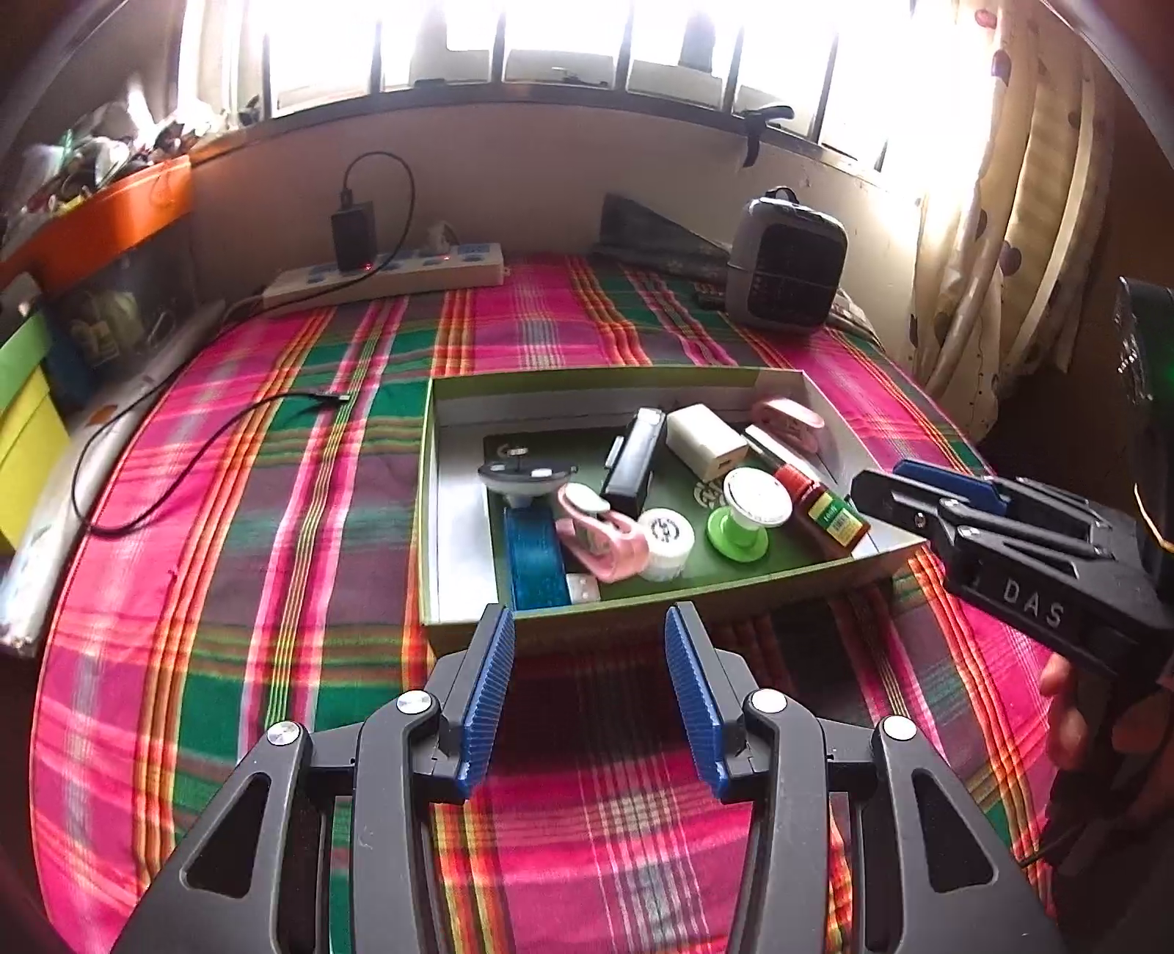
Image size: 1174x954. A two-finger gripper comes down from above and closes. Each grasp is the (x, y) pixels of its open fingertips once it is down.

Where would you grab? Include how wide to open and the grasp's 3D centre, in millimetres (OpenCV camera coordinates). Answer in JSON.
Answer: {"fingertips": [[276, 429], [302, 385]], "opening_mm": 49, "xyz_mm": [-201, -62, 254]}

